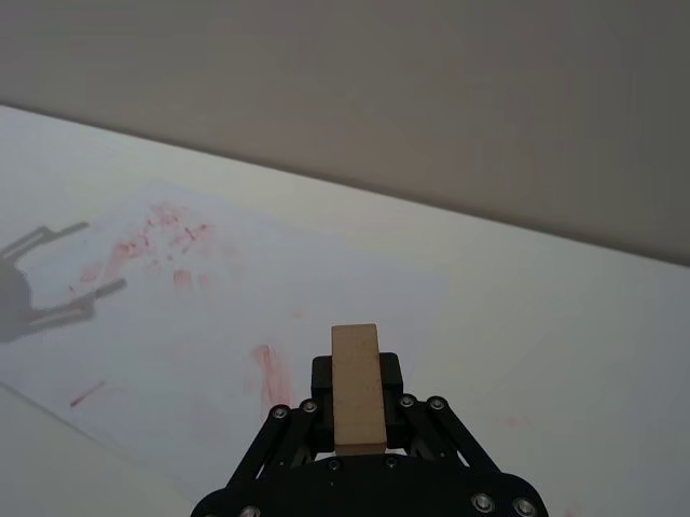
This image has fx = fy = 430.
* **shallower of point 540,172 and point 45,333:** point 45,333
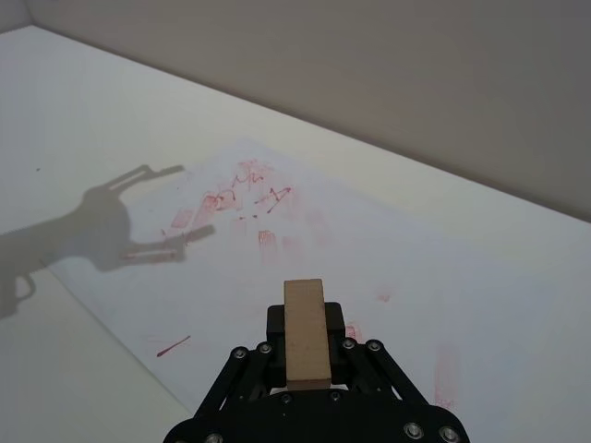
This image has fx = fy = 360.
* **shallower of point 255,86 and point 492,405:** point 492,405
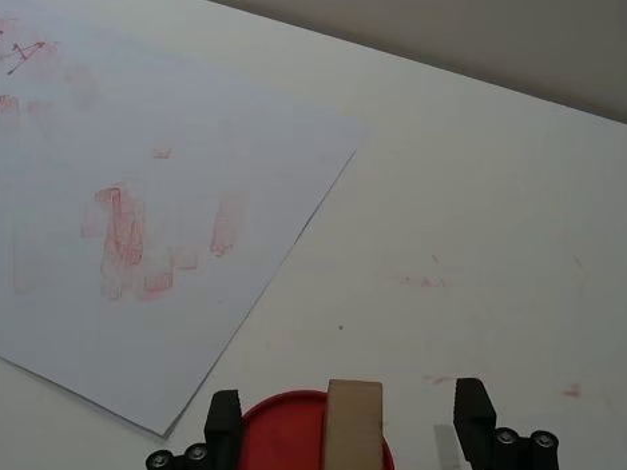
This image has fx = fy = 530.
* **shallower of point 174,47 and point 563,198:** point 563,198
